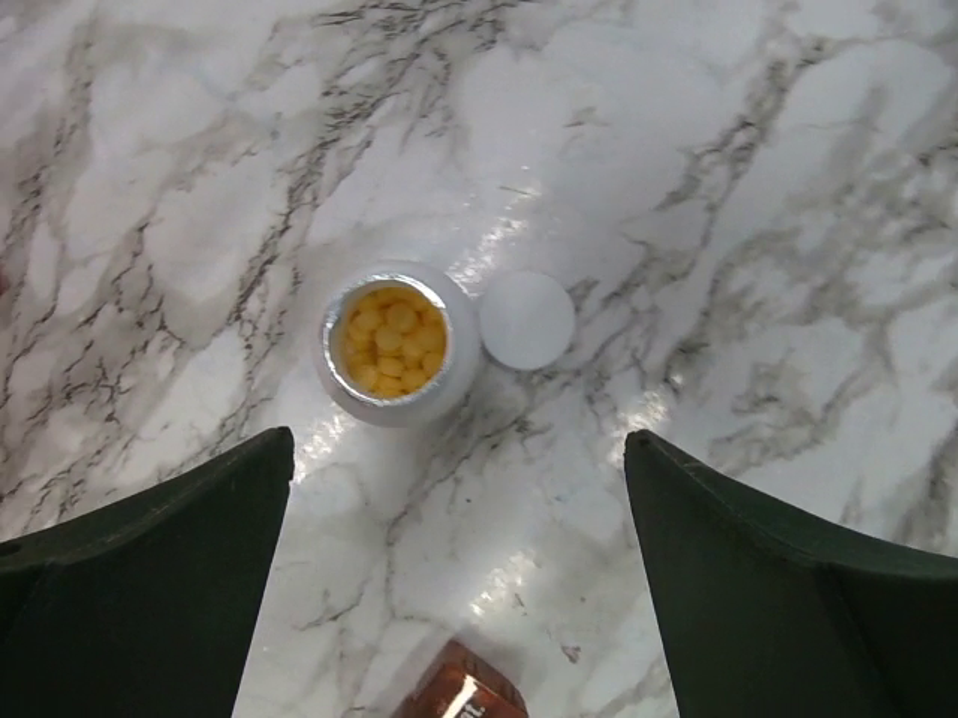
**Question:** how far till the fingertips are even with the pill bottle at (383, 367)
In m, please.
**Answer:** 0.020 metres.

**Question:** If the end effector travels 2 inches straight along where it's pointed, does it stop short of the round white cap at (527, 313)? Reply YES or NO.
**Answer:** YES

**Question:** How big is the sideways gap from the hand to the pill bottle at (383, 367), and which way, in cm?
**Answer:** Estimate: 2.0 centimetres to the left.

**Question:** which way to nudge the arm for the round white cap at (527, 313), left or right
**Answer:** Right.

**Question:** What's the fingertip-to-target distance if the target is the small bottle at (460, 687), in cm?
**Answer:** I'd put it at 11.9 centimetres.

